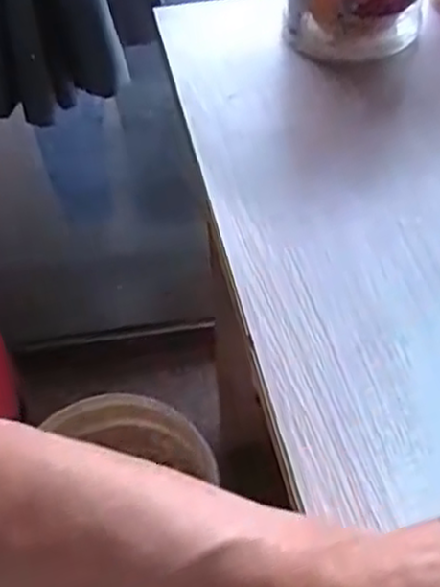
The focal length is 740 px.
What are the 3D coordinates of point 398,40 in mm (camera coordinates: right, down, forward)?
(145, -205, 599)

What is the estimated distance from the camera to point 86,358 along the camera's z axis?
4.410 ft

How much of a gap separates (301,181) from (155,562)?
298mm

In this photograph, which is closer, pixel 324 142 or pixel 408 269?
pixel 408 269

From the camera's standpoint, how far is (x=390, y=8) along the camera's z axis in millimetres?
576

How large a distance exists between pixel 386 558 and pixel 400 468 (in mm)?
92

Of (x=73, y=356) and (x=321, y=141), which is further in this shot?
(x=73, y=356)

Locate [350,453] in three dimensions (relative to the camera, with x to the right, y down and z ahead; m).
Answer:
(0.070, 0.086, 0.393)

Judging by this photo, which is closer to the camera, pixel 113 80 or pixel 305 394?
pixel 305 394

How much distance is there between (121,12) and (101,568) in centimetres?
57.7

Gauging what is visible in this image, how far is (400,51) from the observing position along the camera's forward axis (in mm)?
607

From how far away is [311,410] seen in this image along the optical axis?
409 millimetres

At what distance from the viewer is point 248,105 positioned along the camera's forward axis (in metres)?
0.57

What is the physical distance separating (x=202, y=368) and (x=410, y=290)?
0.91m

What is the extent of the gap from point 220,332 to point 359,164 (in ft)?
2.67

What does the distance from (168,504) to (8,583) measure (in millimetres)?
81

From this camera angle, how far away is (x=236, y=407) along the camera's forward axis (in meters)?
1.34

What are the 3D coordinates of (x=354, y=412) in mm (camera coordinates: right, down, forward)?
(75, 67, 408)

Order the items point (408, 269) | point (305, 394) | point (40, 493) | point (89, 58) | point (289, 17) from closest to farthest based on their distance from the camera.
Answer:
point (40, 493) → point (305, 394) → point (408, 269) → point (289, 17) → point (89, 58)

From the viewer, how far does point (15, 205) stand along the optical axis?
1228mm

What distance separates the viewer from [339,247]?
1.586ft

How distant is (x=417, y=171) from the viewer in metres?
0.52

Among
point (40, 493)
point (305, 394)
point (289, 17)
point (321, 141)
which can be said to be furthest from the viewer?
point (289, 17)
